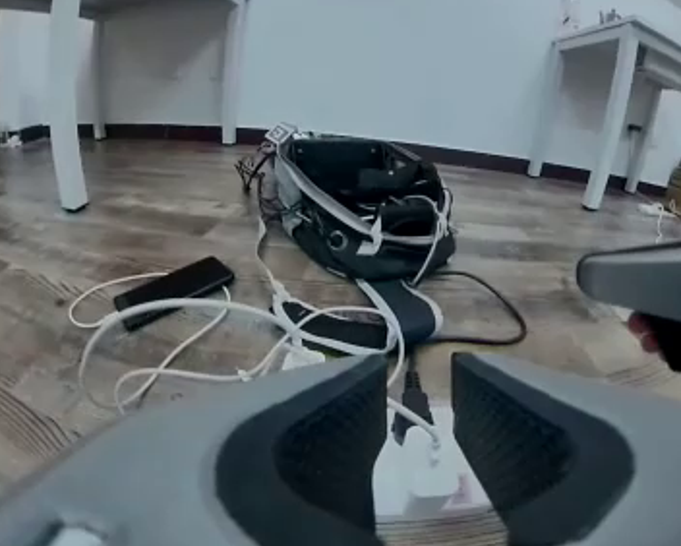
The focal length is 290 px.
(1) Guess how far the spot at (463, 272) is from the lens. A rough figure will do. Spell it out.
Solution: four hundred eighty-six millimetres
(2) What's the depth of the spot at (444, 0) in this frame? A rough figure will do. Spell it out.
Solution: nine hundred thirty millimetres
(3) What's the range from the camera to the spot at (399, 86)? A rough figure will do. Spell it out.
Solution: one thousand one hundred ninety-two millimetres
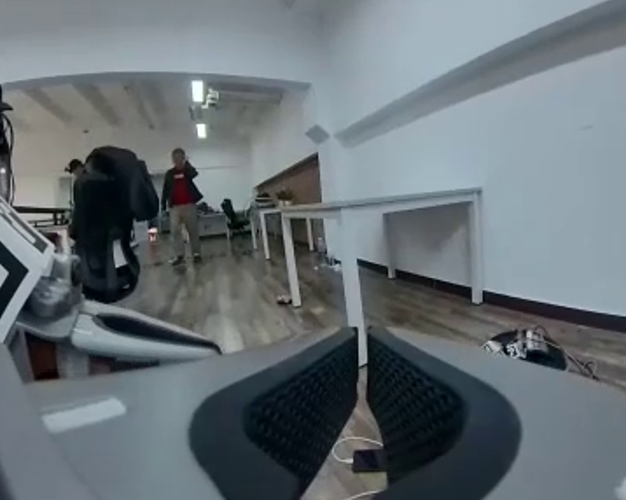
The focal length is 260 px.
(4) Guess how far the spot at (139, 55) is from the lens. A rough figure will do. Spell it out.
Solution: two thousand sixteen millimetres
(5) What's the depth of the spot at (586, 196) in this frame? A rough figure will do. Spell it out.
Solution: eight hundred nine millimetres
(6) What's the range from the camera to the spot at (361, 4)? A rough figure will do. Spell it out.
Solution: one thousand seven hundred ninety-four millimetres
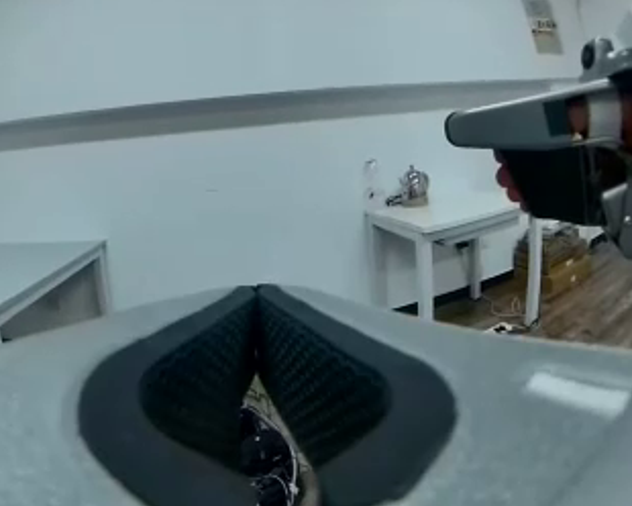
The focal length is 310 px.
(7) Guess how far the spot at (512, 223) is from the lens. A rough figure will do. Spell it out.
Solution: one thousand five hundred ninety-three millimetres
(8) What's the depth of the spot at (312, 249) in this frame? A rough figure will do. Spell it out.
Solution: one thousand eight hundred eighty-three millimetres
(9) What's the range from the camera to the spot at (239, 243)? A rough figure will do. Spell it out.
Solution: one thousand seven hundred fifty-eight millimetres
